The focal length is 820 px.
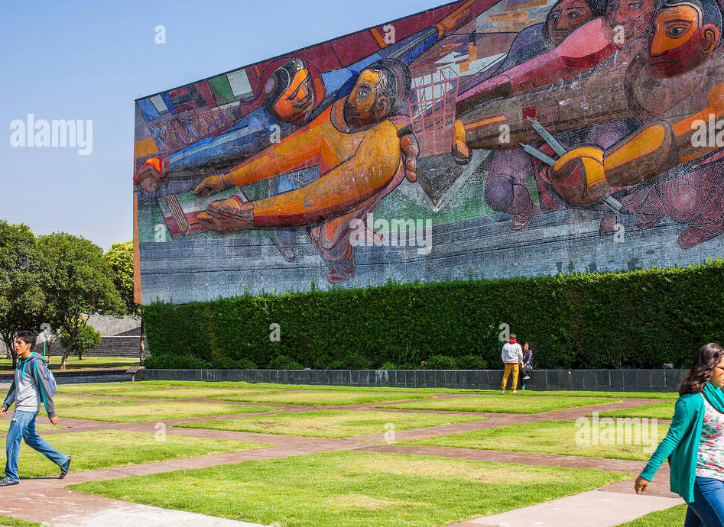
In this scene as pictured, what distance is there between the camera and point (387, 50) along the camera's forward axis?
1290 inches

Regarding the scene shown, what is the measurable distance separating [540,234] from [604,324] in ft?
13.9

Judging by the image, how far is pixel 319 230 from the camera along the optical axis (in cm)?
3466

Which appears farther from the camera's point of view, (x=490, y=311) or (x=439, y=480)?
(x=490, y=311)

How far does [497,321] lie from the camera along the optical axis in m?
27.0

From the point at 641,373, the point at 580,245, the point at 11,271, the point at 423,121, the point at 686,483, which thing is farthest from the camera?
the point at 11,271

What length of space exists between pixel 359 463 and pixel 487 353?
687 inches

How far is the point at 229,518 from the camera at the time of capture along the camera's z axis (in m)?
7.47

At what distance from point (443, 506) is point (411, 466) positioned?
2481 millimetres

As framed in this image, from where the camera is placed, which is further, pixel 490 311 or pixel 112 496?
pixel 490 311

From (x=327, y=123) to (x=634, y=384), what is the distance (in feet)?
58.1

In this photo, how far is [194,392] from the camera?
87.5 feet

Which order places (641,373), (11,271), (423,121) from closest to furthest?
(641,373)
(423,121)
(11,271)

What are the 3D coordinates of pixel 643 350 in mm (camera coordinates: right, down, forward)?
(8180, 2522, 23491)

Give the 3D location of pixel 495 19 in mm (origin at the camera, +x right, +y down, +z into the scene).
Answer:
(4738, -8642, 28850)

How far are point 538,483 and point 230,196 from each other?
1208 inches

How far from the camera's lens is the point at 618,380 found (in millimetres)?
22753

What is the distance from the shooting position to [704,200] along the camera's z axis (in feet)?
76.8

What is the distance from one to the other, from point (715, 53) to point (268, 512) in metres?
21.1

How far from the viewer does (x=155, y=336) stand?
1580 inches

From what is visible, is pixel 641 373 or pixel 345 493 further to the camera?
pixel 641 373

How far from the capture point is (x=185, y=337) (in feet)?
127

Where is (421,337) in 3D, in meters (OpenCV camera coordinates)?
(2.15, 2.68, 29.30)
